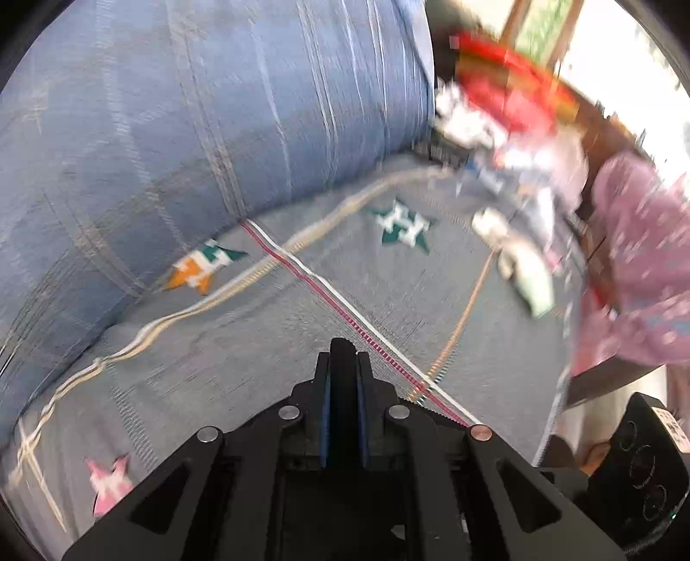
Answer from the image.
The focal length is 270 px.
Input: Determine the distance from the surface at column 355, row 184 to the big blue checked pillow @ column 194, row 130. I need it in centimetres. Digits only.
Output: 26.5
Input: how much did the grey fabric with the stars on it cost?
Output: i can't tell the price of the fabric from a photo.
Input: The surface at column 519, row 159 is further than the surface at column 528, row 432 by how much (centimetres)? Digits only.
Output: 19.8
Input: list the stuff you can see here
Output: black gripper, grey fabric with stars, blue checked pillow, pink spotted plastic or cloth, red and white clutter
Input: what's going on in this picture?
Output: a black gripper is held over grey fabric decorated with stars and stripes, with a blue checked cushion-like thing behind it and some colourful clutter off to the right.
